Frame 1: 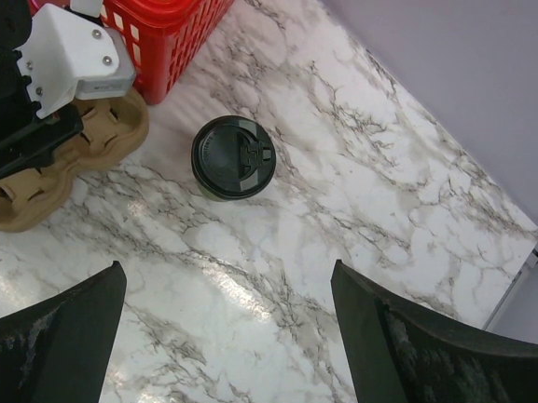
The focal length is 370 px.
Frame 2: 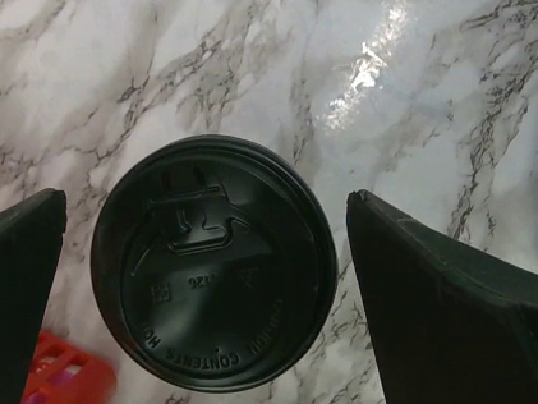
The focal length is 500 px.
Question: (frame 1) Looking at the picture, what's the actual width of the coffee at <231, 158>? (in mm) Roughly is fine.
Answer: 87

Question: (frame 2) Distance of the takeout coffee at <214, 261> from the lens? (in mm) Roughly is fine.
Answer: 171

